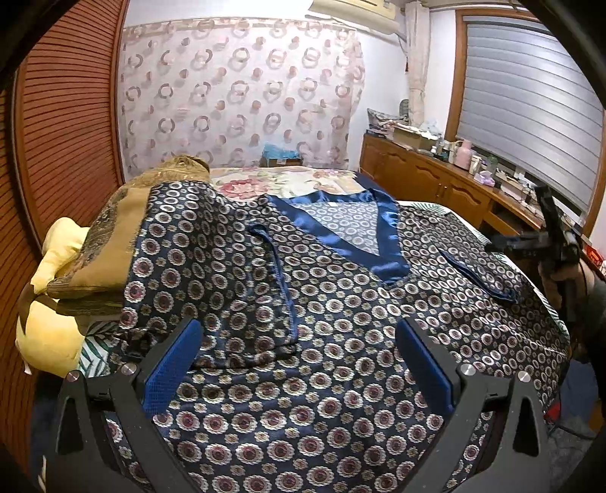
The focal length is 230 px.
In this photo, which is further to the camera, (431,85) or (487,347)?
(431,85)

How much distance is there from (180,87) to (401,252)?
2105mm

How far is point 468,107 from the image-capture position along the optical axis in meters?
1.31

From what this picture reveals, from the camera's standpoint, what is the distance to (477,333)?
19.1cm

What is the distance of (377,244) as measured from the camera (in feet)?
1.04

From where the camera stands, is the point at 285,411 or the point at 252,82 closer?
the point at 285,411

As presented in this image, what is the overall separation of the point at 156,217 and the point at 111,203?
0.596ft

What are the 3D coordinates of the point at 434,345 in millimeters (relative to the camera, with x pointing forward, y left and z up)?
(80, -56, -37)

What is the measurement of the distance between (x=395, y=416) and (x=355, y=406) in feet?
0.11

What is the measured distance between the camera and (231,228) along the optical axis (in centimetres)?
27.2

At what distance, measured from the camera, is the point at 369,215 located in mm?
385

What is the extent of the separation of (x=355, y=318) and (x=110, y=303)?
0.22 m

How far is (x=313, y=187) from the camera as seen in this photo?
1.25 m

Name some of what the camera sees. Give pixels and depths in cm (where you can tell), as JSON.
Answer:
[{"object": "blue V-neck band", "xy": [390, 243]}, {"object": "wooden wardrobe", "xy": [57, 133]}, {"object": "cluttered wooden cabinet", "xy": [436, 178], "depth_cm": 140.8}, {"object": "gold cushion", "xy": [113, 247], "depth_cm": 16.7}]

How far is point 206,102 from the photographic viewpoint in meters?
1.56

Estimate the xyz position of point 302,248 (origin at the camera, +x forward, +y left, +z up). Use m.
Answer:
(0.286, -0.005, 0.009)

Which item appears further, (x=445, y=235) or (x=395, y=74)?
(x=395, y=74)

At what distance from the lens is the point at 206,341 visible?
0.537 feet
